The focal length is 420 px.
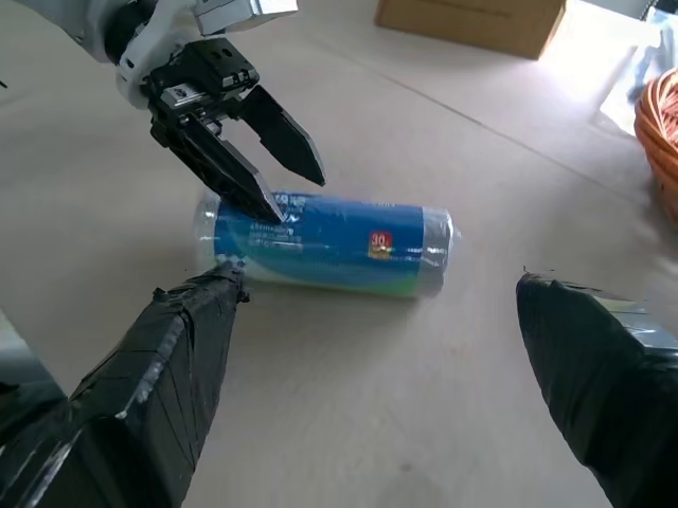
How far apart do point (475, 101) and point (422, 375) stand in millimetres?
305

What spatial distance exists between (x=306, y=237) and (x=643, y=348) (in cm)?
18.5

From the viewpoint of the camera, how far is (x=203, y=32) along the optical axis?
208 mm

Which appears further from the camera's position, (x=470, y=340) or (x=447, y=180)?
(x=447, y=180)

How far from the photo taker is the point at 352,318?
0.789ft

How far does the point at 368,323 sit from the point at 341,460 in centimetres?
7.4

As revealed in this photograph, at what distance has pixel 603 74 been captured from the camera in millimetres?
461

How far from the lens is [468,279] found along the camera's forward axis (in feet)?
0.854

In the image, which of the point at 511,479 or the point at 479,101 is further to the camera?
the point at 479,101

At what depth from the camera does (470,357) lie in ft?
0.755

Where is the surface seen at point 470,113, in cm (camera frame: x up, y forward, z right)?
(13.4, 39.8, 13.1)

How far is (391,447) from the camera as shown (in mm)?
200

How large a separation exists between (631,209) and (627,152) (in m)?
0.078

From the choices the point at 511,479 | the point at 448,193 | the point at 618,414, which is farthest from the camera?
the point at 448,193

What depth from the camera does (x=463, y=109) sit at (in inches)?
15.88

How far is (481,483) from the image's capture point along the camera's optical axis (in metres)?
0.191

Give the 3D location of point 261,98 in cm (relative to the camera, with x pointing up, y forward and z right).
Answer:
(9.7, 26.2, -4.6)

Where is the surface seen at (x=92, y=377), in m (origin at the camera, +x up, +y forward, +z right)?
(-0.018, 0.061, -0.035)

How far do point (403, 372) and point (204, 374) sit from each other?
0.165 metres

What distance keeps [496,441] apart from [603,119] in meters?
0.347

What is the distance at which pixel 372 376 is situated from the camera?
0.728ft

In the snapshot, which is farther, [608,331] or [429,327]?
[429,327]

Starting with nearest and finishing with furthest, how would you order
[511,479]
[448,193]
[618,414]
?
1. [618,414]
2. [511,479]
3. [448,193]
